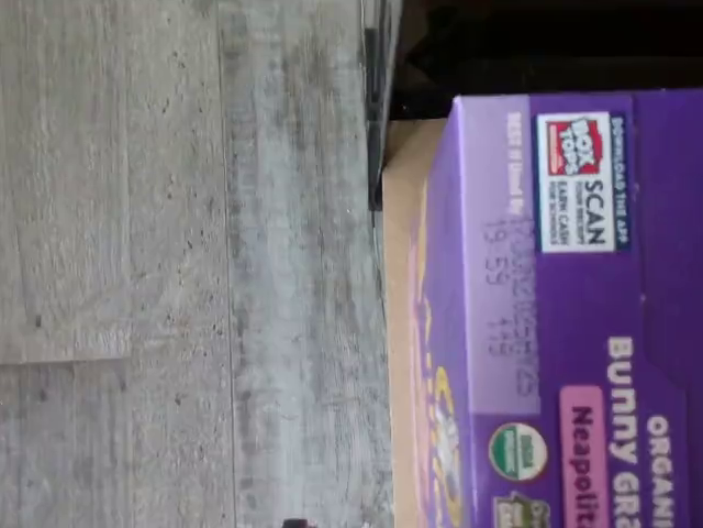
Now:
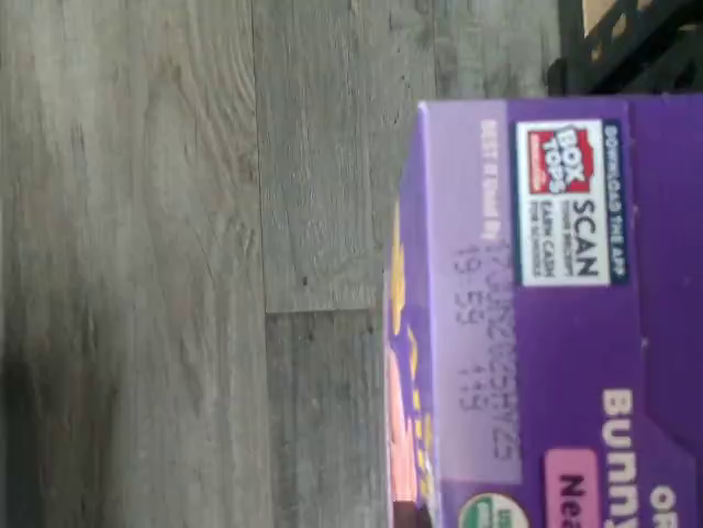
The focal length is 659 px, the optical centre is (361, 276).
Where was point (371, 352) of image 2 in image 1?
[124, 416]
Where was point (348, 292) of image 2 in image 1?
[95, 336]
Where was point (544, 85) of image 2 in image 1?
[361, 64]
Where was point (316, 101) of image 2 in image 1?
[60, 84]
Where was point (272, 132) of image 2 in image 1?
[2, 125]
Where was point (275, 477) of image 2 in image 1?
out of view
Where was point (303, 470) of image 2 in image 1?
out of view
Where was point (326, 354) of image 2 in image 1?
[63, 419]
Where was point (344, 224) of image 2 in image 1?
[92, 246]
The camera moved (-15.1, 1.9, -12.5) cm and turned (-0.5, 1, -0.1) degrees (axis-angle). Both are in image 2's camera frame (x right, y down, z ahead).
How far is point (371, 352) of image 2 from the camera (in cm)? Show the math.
Match in image 1: (124, 416)
Lens distortion: small
Without the rotation = (124, 416) rotated by (0.5, -1, 0.1) degrees = (111, 410)
Parallax in x = 111 − 371 = -260 px
Pixels from centre = 111 − 361 = -250 px
Depth = (focal length × move right − pixels from centre × move ahead) ÷ parallax = (659 × (-15.1) − (-250) × (-12.5)) ÷ (-260) = (-9950.9 − 3125) ÷ (-260) = -13075.9 ÷ (-260) = 50.3 cm
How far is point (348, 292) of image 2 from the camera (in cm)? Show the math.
Match in image 1: (95, 336)
Lens distortion: small
Without the rotation = (95, 336) rotated by (0.5, -1, 0.1) degrees = (82, 330)
Parallax in x = 82 − 348 = -266 px
Pixels from centre = 82 − 361 = -279 px
Depth = (focal length × move right − pixels from centre × move ahead) ÷ parallax = (659 × (-15.1) − (-279) × (-12.5)) ÷ (-266) = (-9950.9 − 3487.5) ÷ (-266) = -13438.4 ÷ (-266) = 50.5 cm
